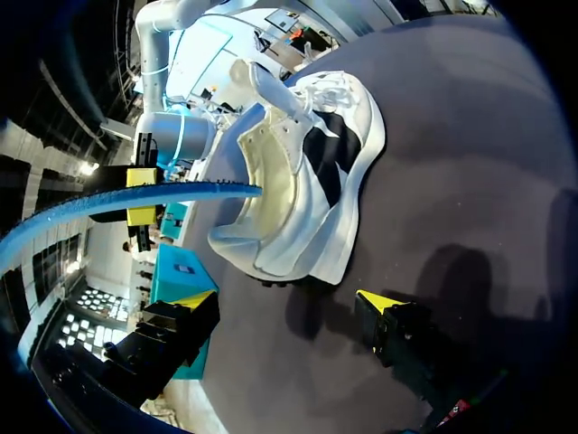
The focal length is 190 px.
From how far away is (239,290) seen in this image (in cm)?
31.8

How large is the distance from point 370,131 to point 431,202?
95 millimetres

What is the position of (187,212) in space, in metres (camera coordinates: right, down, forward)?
(-0.773, -0.066, 1.335)

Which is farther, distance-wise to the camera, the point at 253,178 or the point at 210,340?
the point at 210,340

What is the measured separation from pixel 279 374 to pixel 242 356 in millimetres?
98

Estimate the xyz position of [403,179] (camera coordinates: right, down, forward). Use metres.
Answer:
(0.112, -0.040, 0.157)

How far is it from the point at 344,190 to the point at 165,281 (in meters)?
0.357

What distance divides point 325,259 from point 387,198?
3.34 inches

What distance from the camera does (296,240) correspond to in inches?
5.74

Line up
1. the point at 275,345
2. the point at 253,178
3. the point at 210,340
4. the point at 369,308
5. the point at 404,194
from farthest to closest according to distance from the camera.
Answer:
the point at 210,340, the point at 275,345, the point at 253,178, the point at 404,194, the point at 369,308

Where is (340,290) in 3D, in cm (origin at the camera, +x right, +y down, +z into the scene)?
(5.2, 6.9, 17.7)

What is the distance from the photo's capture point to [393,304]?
81mm

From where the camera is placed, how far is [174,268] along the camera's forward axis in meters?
0.404

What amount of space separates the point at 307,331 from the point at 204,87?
4.240m

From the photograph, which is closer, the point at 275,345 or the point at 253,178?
the point at 253,178

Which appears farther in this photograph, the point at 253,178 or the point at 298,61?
the point at 298,61

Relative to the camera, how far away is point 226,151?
72.7cm

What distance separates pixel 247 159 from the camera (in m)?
0.184

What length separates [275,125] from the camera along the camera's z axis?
136mm

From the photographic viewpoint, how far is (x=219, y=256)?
435mm

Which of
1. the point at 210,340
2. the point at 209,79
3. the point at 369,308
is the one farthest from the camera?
the point at 209,79

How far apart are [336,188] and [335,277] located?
82 millimetres

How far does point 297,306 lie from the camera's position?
21.1 centimetres
